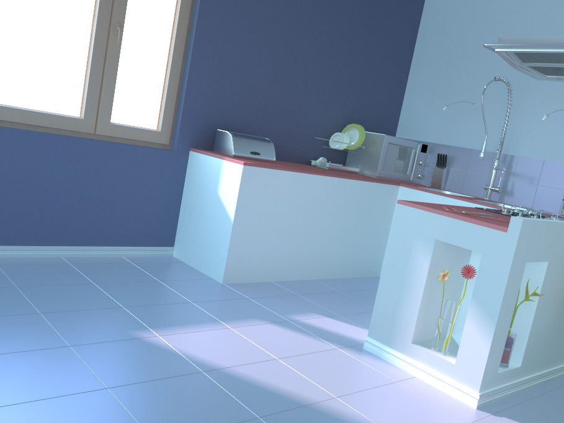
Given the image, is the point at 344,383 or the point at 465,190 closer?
the point at 344,383

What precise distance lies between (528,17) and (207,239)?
9.69 ft

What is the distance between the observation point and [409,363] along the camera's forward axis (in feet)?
8.23

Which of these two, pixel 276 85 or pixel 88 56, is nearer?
pixel 88 56

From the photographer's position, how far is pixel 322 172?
3.78 m

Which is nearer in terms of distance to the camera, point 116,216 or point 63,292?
point 63,292

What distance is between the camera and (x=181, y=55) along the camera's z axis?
3521mm

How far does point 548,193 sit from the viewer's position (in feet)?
13.2

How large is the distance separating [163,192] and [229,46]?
1.07 meters

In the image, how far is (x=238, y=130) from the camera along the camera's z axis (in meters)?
3.89

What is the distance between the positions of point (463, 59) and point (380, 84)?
0.70m

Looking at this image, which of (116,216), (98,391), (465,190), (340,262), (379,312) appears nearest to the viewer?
(98,391)

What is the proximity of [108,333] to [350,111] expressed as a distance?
2962mm

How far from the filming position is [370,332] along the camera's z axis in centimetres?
270

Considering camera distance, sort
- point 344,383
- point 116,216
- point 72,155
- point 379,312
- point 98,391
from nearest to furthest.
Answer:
point 98,391, point 344,383, point 379,312, point 72,155, point 116,216

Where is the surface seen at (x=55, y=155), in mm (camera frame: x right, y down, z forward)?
(-1286, -315, 3104)

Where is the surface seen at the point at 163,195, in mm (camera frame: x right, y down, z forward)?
(-782, -104, 3618)

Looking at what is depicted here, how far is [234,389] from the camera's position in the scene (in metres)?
2.02

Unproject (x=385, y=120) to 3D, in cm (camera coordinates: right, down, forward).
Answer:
(92, -81, 491)

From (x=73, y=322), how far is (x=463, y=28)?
3858mm

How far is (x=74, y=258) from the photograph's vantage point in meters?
3.26

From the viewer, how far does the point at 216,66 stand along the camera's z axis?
3660mm

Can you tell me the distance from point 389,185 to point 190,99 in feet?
5.33
